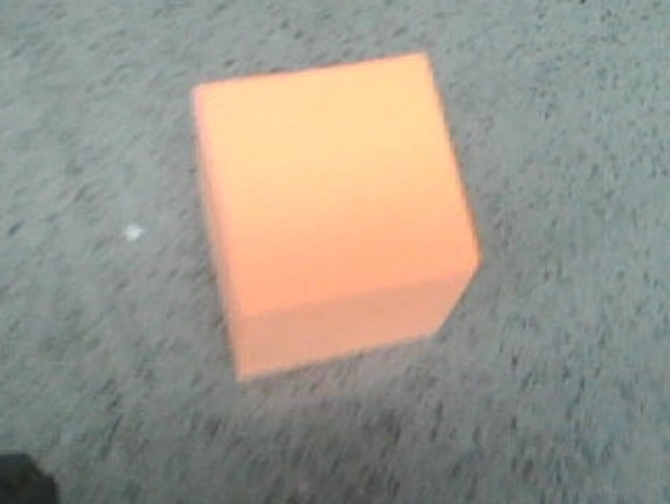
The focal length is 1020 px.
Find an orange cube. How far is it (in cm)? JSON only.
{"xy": [336, 198], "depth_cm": 24.2}
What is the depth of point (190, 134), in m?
0.307
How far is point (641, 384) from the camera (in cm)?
30.7
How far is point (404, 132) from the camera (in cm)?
25.0
